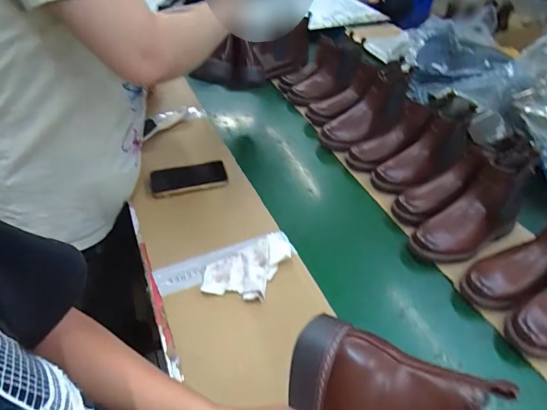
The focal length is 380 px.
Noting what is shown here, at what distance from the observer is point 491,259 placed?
69.3 centimetres

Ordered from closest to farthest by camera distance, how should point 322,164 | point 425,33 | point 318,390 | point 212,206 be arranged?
point 318,390 → point 212,206 → point 322,164 → point 425,33

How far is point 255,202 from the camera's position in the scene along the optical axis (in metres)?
0.803

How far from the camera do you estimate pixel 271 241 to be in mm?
685

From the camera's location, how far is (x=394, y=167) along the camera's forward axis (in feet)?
2.876

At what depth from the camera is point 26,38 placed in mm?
524

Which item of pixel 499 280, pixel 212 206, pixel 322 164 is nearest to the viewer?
pixel 499 280

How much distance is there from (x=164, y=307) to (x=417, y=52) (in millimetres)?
1117

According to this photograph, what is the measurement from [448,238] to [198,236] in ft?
1.612

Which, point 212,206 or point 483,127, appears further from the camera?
point 483,127

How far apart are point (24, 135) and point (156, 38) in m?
0.254

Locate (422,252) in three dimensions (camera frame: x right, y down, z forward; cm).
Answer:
(28.1, 9.0, 71.3)

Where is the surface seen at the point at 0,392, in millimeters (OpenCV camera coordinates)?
(-144, 99, 201)

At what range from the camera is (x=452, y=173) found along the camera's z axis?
0.787 m

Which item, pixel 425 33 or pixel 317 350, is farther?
pixel 425 33

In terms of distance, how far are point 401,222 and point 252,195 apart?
316mm

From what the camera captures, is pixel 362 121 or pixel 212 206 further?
pixel 362 121

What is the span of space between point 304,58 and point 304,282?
0.837 meters

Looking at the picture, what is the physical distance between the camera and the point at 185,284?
64.2cm

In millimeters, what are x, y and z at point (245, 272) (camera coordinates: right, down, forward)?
(-47, 114, 642)

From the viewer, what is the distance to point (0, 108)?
21.70 inches

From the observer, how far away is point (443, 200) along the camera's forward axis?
0.764m

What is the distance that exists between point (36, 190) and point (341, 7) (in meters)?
1.636
